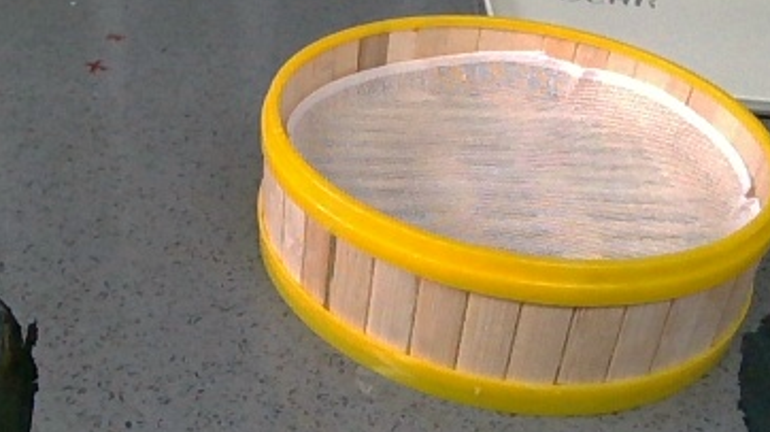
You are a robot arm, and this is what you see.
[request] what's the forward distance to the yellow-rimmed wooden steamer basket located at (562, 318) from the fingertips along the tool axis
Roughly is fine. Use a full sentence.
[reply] Projected onto the approach axis, the distance from the fingertips to the yellow-rimmed wooden steamer basket located at (562, 318) comes to 14 centimetres.
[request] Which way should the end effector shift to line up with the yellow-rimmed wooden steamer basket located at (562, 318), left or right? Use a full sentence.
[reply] To reach the yellow-rimmed wooden steamer basket located at (562, 318), the hand has to go right.
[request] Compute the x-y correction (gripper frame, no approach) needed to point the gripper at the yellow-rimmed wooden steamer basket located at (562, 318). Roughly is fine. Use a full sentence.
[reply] The sideways and vertical offset from the gripper's axis to the yellow-rimmed wooden steamer basket located at (562, 318) is 8 centimetres right and 11 centimetres down.
